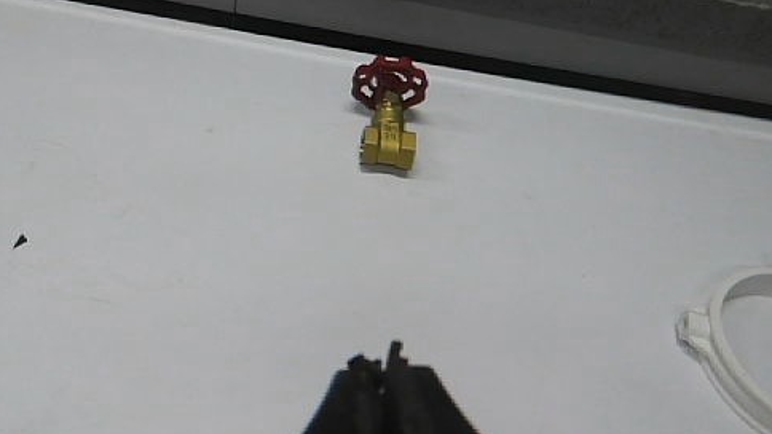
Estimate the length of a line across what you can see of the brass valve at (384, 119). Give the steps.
Real span ≈ 7.2 cm
Endpoints: (378, 163), (393, 59)
Apparent span = √((393 − 378)² + (163 − 59)²) = 105 px
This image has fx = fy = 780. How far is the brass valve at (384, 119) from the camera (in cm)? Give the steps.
Depth = focal length × real span / apparent span = 780 × 7.2 / 105 = 53.5 cm
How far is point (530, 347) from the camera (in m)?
0.43
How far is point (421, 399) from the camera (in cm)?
11.1
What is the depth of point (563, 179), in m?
0.54
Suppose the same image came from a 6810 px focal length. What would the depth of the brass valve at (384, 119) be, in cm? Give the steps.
Depth = focal length × real span / apparent span = 6810 × 7.2 / 105 = 467.0 cm
